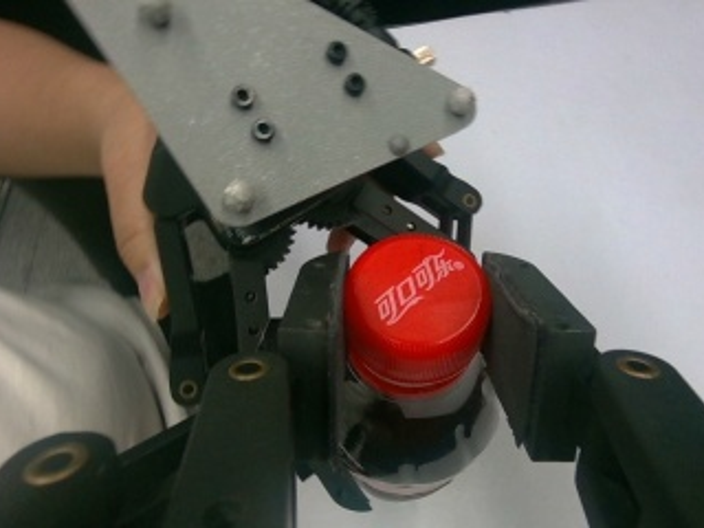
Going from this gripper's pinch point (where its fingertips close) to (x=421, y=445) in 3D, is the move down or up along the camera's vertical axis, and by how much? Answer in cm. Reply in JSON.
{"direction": "down", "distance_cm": 4.0}

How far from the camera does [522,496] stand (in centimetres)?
25.2

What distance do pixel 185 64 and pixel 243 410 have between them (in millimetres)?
53

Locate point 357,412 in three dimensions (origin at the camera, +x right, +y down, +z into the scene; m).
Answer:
(0.001, 0.037, 0.118)

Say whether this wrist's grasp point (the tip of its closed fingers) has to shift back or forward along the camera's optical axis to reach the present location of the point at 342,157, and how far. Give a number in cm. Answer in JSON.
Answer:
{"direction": "back", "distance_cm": 2.9}

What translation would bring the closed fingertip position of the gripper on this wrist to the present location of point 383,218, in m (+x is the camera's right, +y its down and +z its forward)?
(-0.003, -0.021, 0.040)

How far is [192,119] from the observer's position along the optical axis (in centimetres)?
7.6

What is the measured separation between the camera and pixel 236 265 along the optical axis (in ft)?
0.46

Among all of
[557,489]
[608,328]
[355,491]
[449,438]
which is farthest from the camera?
[608,328]

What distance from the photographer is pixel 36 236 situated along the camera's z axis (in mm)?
1213

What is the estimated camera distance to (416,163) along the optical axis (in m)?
0.15

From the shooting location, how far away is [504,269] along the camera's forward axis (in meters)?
0.09

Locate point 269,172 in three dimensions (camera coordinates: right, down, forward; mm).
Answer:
(-13, -15, 79)

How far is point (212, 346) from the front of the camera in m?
0.15

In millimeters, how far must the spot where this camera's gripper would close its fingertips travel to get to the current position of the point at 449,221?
67

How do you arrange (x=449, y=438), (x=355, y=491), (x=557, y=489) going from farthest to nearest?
(x=557, y=489), (x=355, y=491), (x=449, y=438)

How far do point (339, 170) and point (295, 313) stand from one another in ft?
0.08

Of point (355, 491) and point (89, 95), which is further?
point (89, 95)

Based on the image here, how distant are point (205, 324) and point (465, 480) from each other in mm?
184

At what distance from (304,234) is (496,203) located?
140 millimetres

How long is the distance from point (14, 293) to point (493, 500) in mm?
344

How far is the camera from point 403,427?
11.4cm

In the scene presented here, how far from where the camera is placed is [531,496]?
0.25 metres

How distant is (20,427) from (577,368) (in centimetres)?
29.4

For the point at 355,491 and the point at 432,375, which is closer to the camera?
the point at 432,375

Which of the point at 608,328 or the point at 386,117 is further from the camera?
the point at 608,328

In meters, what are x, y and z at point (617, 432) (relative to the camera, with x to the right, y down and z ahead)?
(0.034, 0.022, 0.060)
